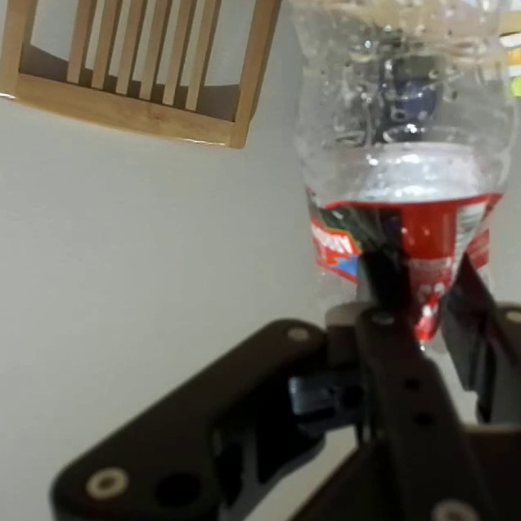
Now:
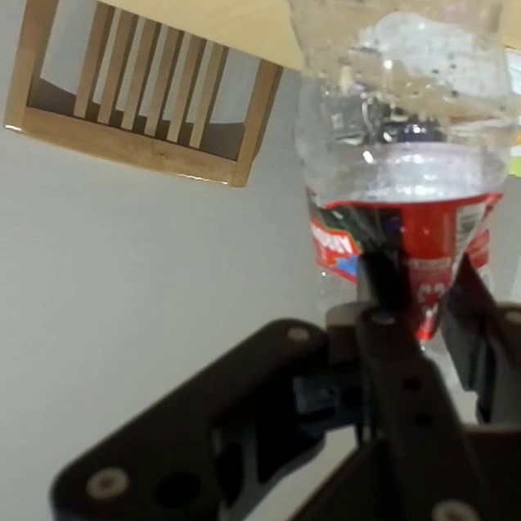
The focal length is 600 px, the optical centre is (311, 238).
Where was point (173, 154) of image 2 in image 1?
[170, 118]
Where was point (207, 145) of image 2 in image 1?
[203, 106]
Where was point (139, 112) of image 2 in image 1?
[132, 77]
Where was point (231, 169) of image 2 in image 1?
[229, 130]
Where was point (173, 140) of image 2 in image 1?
[169, 102]
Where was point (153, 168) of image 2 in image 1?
[149, 133]
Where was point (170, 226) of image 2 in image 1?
[170, 191]
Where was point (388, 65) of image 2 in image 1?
moved
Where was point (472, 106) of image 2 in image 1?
moved
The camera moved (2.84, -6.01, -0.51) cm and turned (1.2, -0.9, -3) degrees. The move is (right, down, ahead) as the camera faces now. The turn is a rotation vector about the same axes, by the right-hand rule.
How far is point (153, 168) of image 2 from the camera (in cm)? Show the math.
Match in image 1: (149, 133)
Lens distortion: small
Without the rotation = (149, 133) rotated by (-1.2, 0.9, 3) degrees = (165, 138)
Disparity in y = 138 - 168 = -30 px
Pixels from centre = 138 - 238 = -100 px
Depth = (focal length × move down - pixels from centre × move ahead) / disparity = (600 × (-6.01) - (-100) × (-0.51)) / (-30) = (-3606 - 51) / (-30) = -3657 / (-30) = 121.9 cm
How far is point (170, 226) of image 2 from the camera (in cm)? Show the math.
Match in image 1: (170, 191)
Lens distortion: small
Without the rotation = (170, 191) rotated by (-1.2, 0.9, 3) degrees = (182, 197)
Disparity in y = 197 - 226 = -29 px
Pixels from centre = 197 - 238 = -41 px
Depth = (focal length × move down - pixels from centre × move ahead) / disparity = (600 × (-6.01) - (-41) × (-0.51)) / (-29) = (-3606 - 20.91) / (-29) = -3626.91 / (-29) = 125.1 cm
